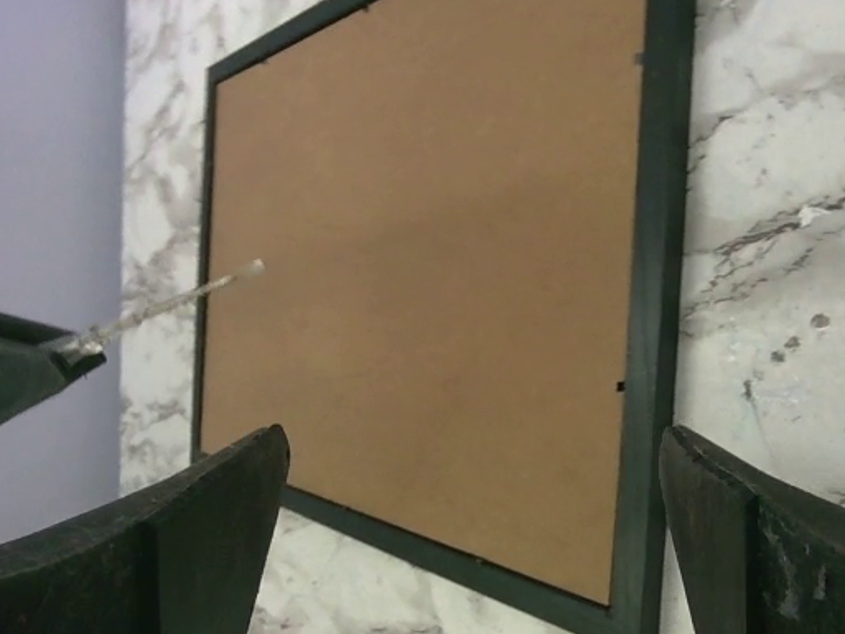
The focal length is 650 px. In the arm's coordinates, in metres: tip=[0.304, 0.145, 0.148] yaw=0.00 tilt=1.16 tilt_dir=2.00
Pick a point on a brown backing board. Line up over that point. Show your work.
Brown backing board: pixel (425, 163)
Going straight down, the gripper lands at: (728, 434)
Gap right in the image ≈ -0.152 m
Gap up in the image ≈ 0.148 m
Image right, in the arm's axes = (cos(yaw), sin(yaw)) = (cos(0.00), sin(0.00)) = (1.000, 0.000)
Image up, in the arm's axes = (-sin(yaw), cos(yaw)) = (0.000, 1.000)
Move = gap right × image right + gap up × image up = -0.152 × (1.000, 0.000) + 0.148 × (0.000, 1.000) = (-0.152, 0.148) m
New position = tip + move = (0.304, 0.145) + (-0.152, 0.148) = (0.152, 0.293) m
Distance to move = √((-0.152)² + 0.148²) = 0.212 m
Already lined up (within 0.02 m)? 0.212 ≥ 0.02, so no
